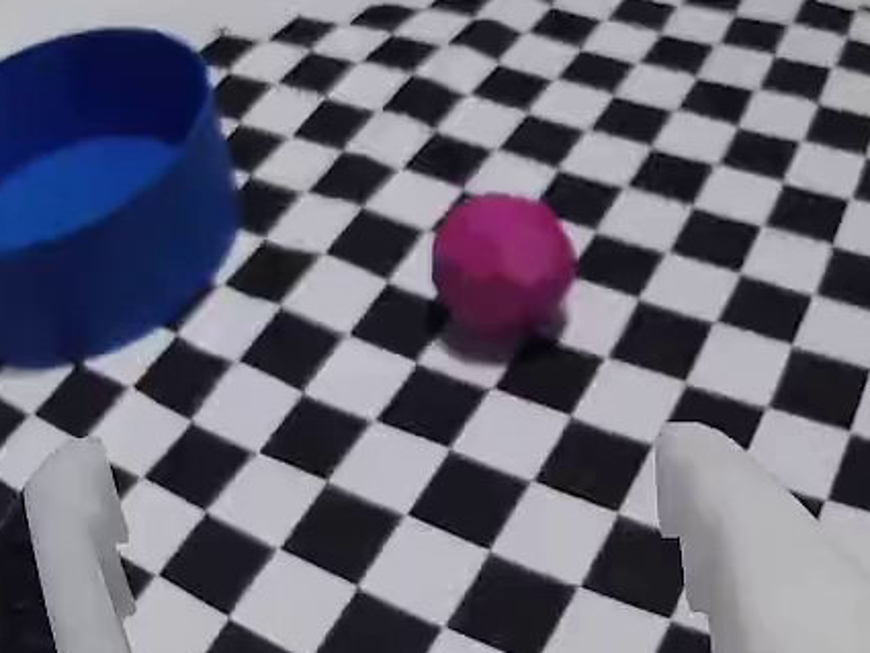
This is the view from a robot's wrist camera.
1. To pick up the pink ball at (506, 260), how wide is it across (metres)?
0.032
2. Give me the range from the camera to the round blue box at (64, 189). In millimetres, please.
316
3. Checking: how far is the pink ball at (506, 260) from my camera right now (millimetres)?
251
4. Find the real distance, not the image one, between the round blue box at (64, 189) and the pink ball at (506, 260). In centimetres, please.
15.8
